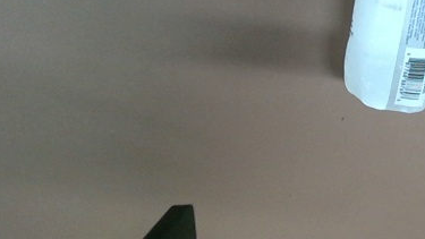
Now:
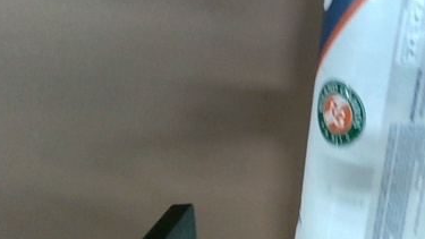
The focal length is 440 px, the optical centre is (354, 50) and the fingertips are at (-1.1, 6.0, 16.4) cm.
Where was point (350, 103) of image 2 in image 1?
out of view
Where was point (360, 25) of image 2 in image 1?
out of view
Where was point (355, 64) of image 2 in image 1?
out of view
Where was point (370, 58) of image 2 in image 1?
out of view
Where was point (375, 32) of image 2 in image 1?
out of view
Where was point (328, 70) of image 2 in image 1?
out of view
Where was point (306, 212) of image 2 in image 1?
[356, 23]
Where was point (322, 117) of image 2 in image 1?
out of view
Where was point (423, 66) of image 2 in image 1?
out of view
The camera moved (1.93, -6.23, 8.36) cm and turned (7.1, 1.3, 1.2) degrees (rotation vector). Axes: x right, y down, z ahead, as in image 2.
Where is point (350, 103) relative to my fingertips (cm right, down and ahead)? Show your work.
Same point in image 1: out of view, so can't triangulate
Depth by eye ≈ 19.2 cm
Right of the camera = (x - centre x) × depth / focal length = (350 - 354) × 19.2 / 440 = -0.2 cm
Down from the camera = (y - centre y) × depth / focal length = (103 - 50) × 19.2 / 440 = 2.3 cm
From the fingertips = (right, down, depth) - fingertips = (-0.2, 2.3, 19.2) - (-1.1, 6.0, 16.4) = (0.9, -3.7, 2.8) cm
If I closed now, would that point be between the fingertips? no
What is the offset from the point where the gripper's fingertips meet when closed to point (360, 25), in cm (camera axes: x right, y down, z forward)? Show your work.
Same point in image 1: out of view, so can't triangulate
Depth by eye ≈ 18.6 cm
Right of the camera = (x - centre x) × depth / focal length = (360 - 354) × 18.6 / 440 = 0.3 cm
Down from the camera = (y - centre y) × depth / focal length = (25 - 50) × 18.6 / 440 = -1.1 cm
From the fingertips = (right, down, depth) - fingertips = (0.3, -1.1, 18.6) - (-1.1, 6.0, 16.4) = (1.4, -7.1, 2.2) cm
If I closed now, would that point be between the fingertips? no
